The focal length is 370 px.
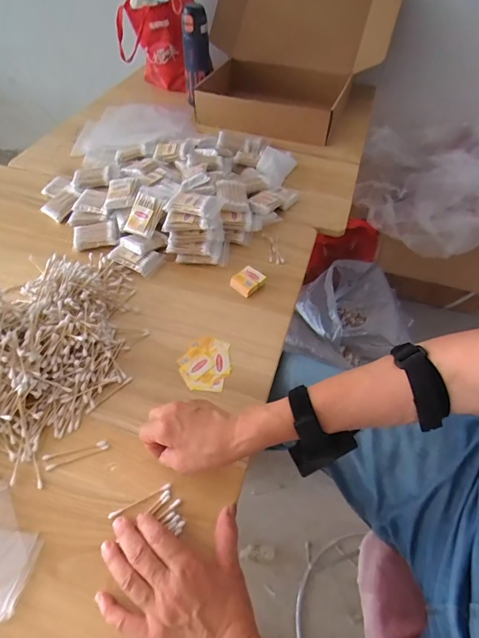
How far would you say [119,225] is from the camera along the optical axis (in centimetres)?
68.6

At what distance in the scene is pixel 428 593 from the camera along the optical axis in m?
0.389

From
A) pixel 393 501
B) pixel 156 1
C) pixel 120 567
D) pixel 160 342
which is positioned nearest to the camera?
pixel 120 567

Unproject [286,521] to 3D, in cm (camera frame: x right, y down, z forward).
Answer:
(10.7, 46.5, 85.8)

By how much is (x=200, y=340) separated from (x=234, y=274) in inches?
5.93

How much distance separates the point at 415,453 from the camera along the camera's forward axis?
1.451ft

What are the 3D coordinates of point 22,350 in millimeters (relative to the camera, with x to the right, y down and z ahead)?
(-268, 39, 461)

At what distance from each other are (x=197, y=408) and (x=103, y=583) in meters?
0.194

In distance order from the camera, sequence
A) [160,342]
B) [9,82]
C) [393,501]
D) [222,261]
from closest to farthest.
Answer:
[393,501] → [160,342] → [222,261] → [9,82]

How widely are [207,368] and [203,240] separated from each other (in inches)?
9.13

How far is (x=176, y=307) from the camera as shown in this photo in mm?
605

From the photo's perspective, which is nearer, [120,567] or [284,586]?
[120,567]

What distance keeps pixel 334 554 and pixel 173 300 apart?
2.223ft

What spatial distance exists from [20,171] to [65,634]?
87.4 centimetres

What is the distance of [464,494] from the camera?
15.65 inches

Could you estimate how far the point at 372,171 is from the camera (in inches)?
42.43

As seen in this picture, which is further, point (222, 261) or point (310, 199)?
point (310, 199)

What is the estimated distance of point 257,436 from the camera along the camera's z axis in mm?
362

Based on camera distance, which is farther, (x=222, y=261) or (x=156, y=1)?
(x=156, y=1)

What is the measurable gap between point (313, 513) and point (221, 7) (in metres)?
1.509

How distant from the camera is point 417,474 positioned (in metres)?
0.431

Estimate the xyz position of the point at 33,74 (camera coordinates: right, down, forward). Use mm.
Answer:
(-798, -946, 1444)

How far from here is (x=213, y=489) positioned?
425 millimetres
